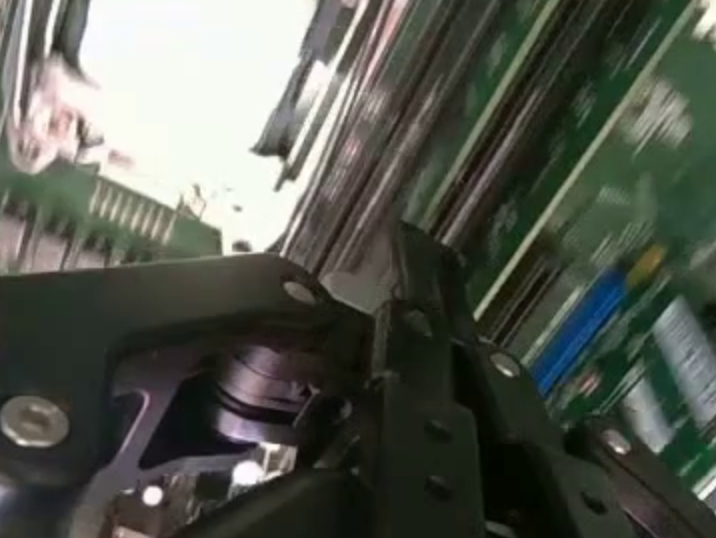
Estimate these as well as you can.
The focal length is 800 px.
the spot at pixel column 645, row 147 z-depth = 18.3 centimetres
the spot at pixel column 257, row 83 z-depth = 17.5 centimetres
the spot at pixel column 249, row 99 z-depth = 17.7 centimetres
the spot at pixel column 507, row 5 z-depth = 16.8 centimetres
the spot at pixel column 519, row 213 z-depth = 18.5 centimetres
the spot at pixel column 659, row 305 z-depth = 17.5 centimetres
